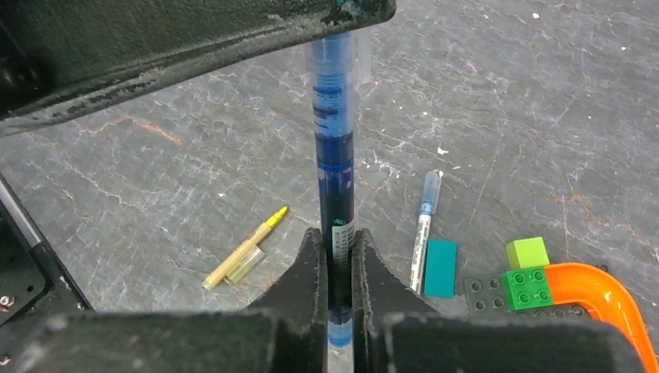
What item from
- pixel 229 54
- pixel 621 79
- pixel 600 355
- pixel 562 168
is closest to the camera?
pixel 600 355

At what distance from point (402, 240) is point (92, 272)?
0.997ft

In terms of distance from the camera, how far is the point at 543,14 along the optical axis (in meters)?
0.449

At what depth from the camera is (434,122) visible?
41.9 centimetres

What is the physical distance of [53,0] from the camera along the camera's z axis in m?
0.079

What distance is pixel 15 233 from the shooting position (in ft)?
1.384

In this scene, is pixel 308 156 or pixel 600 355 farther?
pixel 308 156

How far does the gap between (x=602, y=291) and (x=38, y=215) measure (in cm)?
54.1

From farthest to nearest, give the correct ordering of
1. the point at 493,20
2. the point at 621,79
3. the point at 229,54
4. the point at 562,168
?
the point at 493,20
the point at 621,79
the point at 562,168
the point at 229,54

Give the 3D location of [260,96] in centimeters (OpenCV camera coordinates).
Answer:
(-7.5, -9.9, 45.5)

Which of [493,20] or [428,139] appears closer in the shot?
[428,139]

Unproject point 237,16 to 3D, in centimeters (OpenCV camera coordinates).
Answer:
(-1.8, -3.3, 8.0)

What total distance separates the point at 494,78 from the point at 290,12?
404 mm

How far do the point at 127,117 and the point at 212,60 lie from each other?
43.8 cm

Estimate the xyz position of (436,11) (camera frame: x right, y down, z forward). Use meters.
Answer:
(0.124, -0.201, 0.467)

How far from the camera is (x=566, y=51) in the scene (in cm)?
42.9

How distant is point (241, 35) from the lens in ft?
0.267

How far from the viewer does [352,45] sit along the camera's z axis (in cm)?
9.4

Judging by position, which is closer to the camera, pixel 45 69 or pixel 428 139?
pixel 45 69

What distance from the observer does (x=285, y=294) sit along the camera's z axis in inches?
3.47

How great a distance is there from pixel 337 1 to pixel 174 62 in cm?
3.4

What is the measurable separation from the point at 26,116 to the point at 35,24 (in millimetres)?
18

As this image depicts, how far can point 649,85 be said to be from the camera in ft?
1.325
